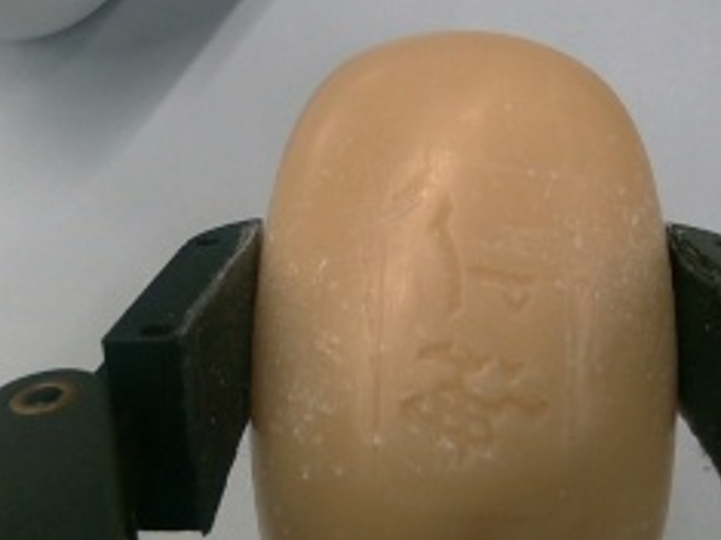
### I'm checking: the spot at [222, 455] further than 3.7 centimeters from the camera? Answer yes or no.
Yes.

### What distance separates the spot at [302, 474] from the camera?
8.3 centimeters or so.

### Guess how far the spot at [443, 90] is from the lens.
Close to 9.2 centimeters.

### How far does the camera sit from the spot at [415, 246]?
I'd say 8.3 centimeters.

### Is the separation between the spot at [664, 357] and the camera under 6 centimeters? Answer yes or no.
No.

